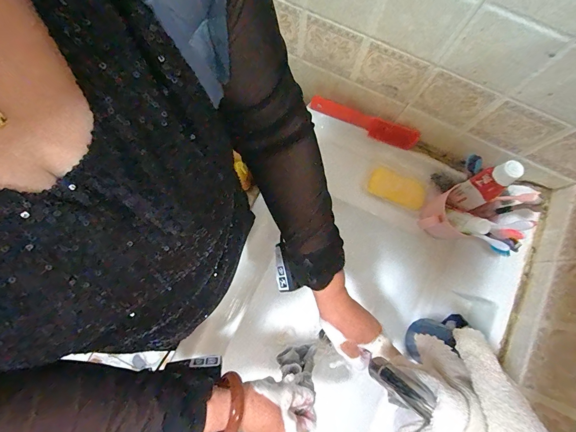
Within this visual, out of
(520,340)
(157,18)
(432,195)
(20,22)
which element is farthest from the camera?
(432,195)

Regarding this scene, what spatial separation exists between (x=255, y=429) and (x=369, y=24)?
52.8 cm

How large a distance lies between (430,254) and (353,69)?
0.365m

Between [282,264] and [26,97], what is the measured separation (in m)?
0.328

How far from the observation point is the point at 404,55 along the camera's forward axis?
1.399ft

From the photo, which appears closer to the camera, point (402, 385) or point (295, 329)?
point (402, 385)

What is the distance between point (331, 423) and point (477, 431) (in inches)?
16.75

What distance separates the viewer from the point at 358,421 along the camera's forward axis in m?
0.572

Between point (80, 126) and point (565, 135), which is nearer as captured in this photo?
point (80, 126)

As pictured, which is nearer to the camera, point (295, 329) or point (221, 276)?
point (221, 276)

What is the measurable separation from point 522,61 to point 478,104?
0.088 m

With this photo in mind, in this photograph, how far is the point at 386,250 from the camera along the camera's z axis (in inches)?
25.57

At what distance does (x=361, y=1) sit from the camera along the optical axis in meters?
0.385

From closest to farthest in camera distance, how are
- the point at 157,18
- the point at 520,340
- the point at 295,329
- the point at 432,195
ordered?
1. the point at 157,18
2. the point at 520,340
3. the point at 432,195
4. the point at 295,329

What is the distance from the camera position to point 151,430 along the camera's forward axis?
0.297m

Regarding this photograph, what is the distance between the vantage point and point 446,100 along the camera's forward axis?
1.538 feet

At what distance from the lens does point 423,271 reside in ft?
1.980

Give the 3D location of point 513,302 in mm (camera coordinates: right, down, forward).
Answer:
(365, 139, 499)

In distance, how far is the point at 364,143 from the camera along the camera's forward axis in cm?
59.8

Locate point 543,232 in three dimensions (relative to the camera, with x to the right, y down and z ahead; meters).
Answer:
(0.426, 0.027, 0.515)

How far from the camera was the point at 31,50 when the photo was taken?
144 millimetres

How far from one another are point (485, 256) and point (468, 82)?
29.1cm

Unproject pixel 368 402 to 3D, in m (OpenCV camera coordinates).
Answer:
(0.152, 0.354, 0.587)
